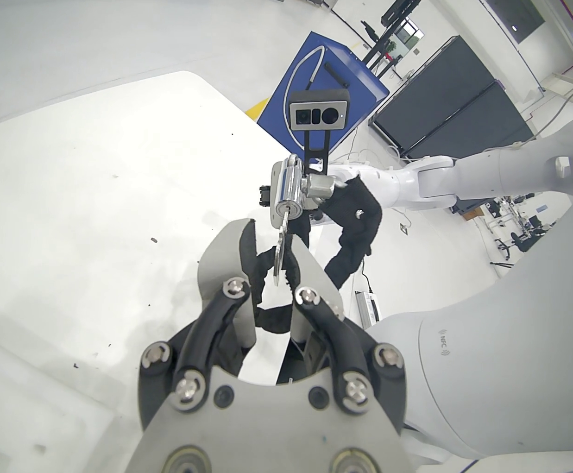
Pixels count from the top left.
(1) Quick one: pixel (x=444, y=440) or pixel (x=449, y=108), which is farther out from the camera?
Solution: Pixel (x=449, y=108)
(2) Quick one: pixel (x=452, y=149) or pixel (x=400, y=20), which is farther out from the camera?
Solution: Pixel (x=452, y=149)
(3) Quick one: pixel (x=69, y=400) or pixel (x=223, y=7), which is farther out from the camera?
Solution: Pixel (x=223, y=7)
